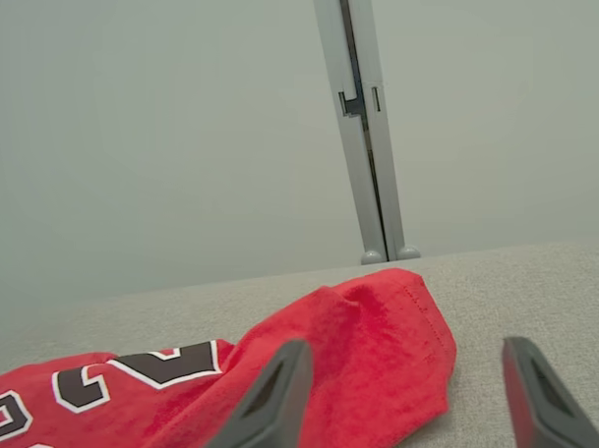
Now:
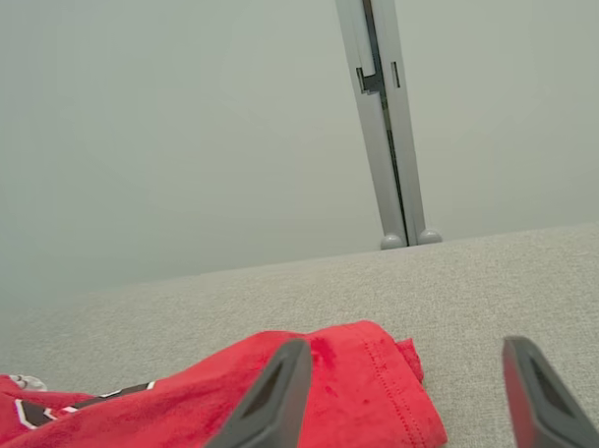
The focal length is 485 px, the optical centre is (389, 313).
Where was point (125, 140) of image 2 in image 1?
[112, 156]
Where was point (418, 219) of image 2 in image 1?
[398, 236]
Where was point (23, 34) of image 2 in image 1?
[14, 52]
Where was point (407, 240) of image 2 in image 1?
[387, 256]
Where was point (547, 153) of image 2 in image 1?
[520, 176]
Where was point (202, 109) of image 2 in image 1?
[188, 128]
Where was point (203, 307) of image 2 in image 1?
[186, 317]
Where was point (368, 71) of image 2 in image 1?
[349, 95]
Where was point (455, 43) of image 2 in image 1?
[433, 71]
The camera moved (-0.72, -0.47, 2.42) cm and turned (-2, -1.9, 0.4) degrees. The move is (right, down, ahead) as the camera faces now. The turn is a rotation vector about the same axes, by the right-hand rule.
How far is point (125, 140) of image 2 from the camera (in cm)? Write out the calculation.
In image 1: (112, 156)
Lens distortion: small
With the camera's turn undone = (112, 156) rotated by (2, 1.9, -0.4) degrees = (129, 142)
Parallax in x = 129 - 125 = 4 px, too small to triangulate
Depth ≈ 78.5 cm
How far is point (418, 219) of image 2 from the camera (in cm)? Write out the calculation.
In image 1: (398, 236)
Lens distortion: small
With the camera's turn undone = (398, 236) rotated by (2, 1.9, -0.4) degrees = (414, 218)
Parallax in x = 414 - 418 = -4 px, too small to triangulate
Depth ≈ 82.3 cm
